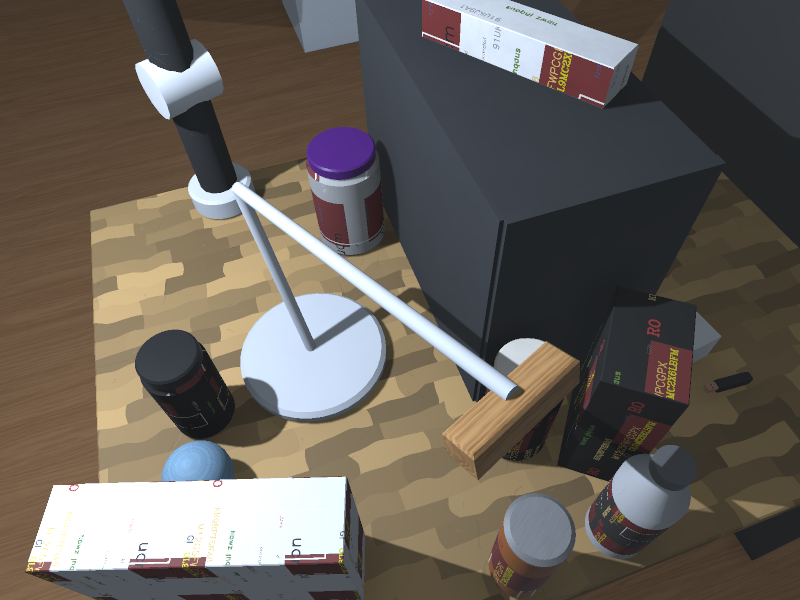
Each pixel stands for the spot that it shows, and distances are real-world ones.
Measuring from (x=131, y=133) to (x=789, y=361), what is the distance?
195.0cm

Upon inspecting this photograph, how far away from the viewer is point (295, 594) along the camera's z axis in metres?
0.48

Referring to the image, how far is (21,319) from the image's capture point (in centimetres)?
149.5

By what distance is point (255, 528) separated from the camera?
1.335 ft

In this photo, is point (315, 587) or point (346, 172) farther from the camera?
point (346, 172)

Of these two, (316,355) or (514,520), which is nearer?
(514,520)

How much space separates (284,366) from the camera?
0.65 meters

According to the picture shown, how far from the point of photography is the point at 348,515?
43.0cm

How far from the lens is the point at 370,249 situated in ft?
2.51

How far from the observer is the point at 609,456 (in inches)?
21.19

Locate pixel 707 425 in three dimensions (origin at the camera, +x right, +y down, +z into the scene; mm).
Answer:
(324, 132, 613)

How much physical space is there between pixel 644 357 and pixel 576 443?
0.12 meters

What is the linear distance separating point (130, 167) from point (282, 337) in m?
1.44

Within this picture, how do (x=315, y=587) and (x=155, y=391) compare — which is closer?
(x=315, y=587)

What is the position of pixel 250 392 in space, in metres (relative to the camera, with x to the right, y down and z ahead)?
(-0.164, 0.102, 0.639)

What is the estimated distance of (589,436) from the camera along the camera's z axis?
1.711 feet

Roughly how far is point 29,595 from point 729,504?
121.8cm

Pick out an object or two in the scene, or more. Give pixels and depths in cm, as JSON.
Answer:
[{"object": "box", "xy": [630, 383], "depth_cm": 44.4}, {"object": "bottle", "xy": [641, 501], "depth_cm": 44.4}]
